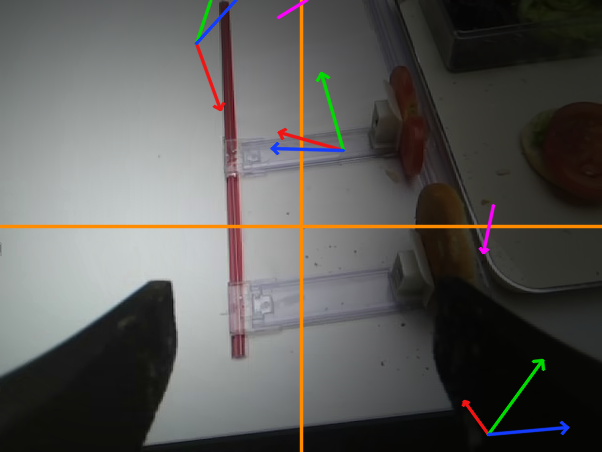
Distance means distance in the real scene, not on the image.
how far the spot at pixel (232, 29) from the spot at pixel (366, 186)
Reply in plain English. Approximately 9.8 inches.
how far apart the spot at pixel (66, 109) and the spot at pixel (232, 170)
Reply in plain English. Looks like 7.4 inches.
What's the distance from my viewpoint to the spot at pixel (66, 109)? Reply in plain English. I'd say 18.0 inches.
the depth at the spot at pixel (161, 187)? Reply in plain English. Approximately 15.8 inches.
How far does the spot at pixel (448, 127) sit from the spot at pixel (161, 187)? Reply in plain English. It comes to 10.3 inches.
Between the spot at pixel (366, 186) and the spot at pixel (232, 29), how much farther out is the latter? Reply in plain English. By about 4.6 inches.
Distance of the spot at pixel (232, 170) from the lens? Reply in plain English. The depth is 16.0 inches.
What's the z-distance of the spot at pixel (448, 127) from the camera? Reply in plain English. Somewhere near 16.4 inches.
